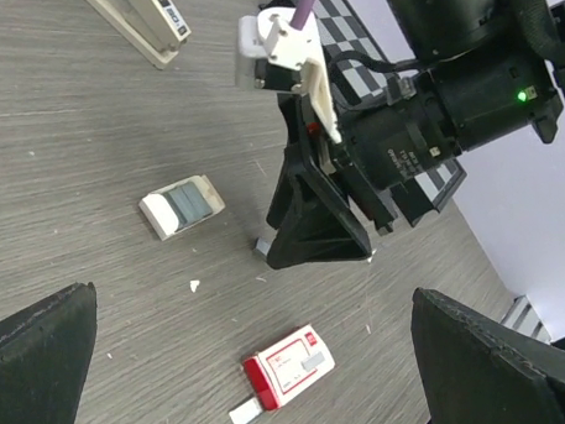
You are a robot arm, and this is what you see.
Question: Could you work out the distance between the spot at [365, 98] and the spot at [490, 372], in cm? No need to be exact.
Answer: 55 cm

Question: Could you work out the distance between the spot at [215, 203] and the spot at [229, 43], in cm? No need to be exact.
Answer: 22 cm

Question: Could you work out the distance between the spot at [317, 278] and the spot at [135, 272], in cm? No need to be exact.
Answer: 18 cm

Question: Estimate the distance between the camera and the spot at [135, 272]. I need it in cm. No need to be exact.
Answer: 33 cm

